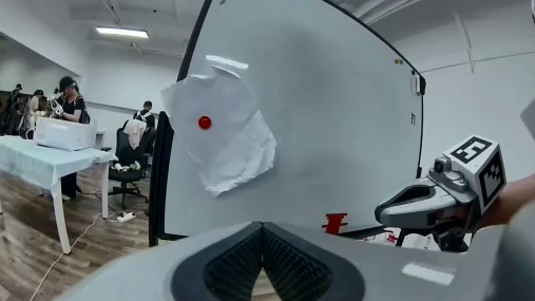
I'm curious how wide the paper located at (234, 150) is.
Approximately 20.9 cm

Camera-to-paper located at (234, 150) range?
Approximately 39.1 cm

